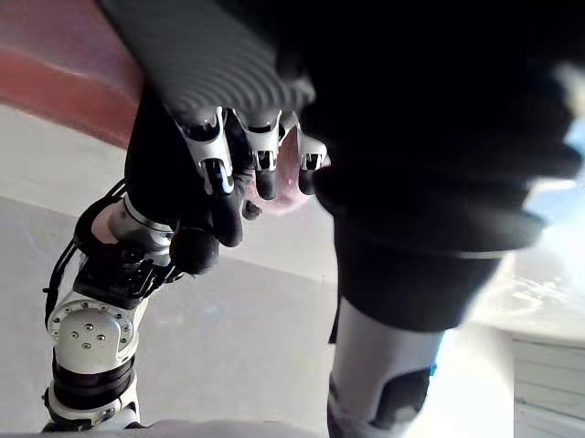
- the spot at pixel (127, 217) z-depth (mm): 199
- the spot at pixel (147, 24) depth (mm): 60
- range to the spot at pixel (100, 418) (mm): 272
